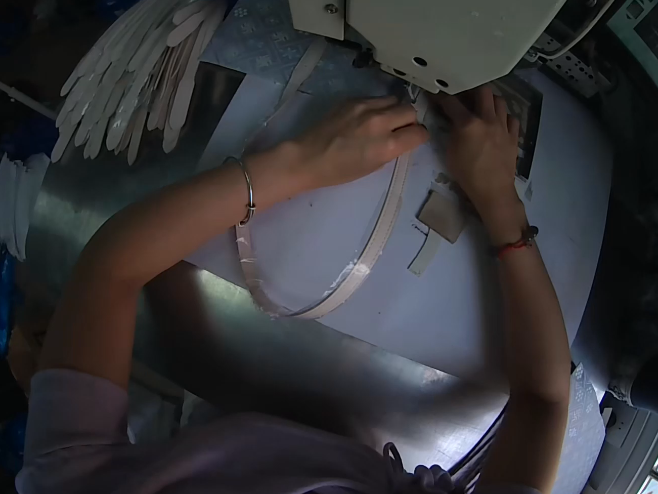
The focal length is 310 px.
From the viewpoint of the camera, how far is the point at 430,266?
1.011ft

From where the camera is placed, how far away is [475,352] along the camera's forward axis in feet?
1.024

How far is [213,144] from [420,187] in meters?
0.225

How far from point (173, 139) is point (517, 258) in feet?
1.263

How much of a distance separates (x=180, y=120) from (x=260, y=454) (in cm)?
34.8

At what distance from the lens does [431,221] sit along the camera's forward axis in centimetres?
31.2

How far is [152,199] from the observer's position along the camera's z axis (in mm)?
239

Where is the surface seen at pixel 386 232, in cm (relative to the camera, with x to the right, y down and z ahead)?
(4.3, -1.1, 23.2)

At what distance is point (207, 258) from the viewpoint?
30.0 cm

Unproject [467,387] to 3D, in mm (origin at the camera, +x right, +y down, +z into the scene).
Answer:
(167, 164, 318)

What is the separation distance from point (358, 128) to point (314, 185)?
0.222 feet

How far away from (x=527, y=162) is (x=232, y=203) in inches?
12.99

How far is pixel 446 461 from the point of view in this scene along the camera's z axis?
303 millimetres

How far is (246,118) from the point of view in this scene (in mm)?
308

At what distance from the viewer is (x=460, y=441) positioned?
0.998 ft

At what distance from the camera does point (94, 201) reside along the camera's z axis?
1.030 feet

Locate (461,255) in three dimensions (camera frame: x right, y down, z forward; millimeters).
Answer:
(141, 8, 311)
